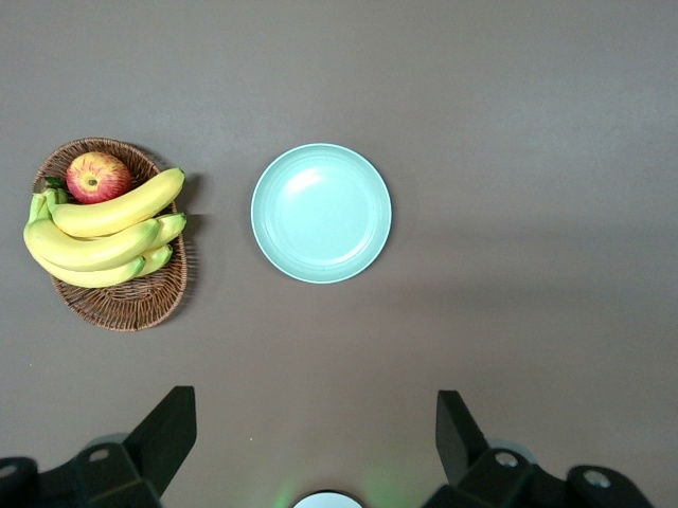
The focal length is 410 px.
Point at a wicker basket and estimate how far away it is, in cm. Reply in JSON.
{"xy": [132, 306], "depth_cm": 62.2}
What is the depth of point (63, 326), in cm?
64.2
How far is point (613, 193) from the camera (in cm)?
59.6
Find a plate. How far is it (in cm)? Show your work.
Location: (321, 201)
Edge pixels: (251, 213), (391, 213)
Size in pixels = 391 - 251 = 140 px
Real size ~ 19.8 cm
Depth = focal length * real size / size in pixels = 410 * 19.8 / 140 = 58.0 cm
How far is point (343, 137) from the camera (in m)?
0.583
